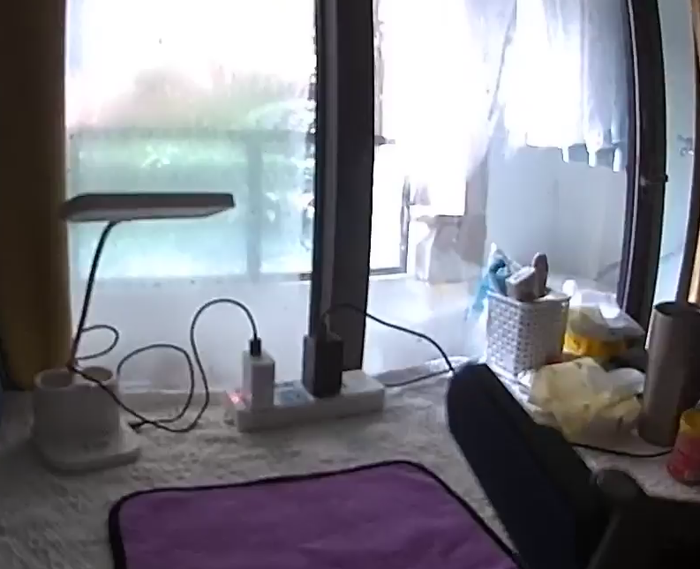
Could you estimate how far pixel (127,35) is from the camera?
around 0.62 meters
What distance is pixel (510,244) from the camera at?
around 1.03 meters
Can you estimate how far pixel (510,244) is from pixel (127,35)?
around 0.78 meters
